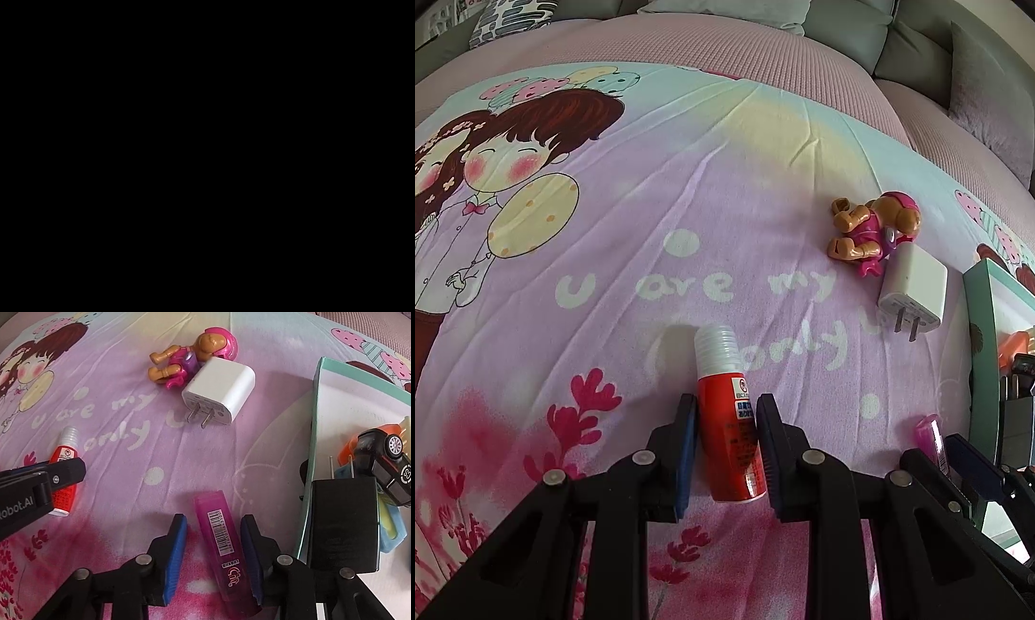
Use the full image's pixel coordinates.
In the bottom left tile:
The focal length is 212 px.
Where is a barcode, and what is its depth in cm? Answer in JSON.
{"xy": [225, 548], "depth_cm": 11.3}
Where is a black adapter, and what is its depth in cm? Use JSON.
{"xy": [343, 524], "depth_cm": 8.8}
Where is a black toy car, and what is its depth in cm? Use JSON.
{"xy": [393, 470], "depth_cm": 8.4}
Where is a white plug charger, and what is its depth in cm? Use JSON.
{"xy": [219, 391], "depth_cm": 14.1}
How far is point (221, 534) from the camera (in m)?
0.116
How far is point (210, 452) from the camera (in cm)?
14.7
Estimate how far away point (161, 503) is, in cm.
13.3
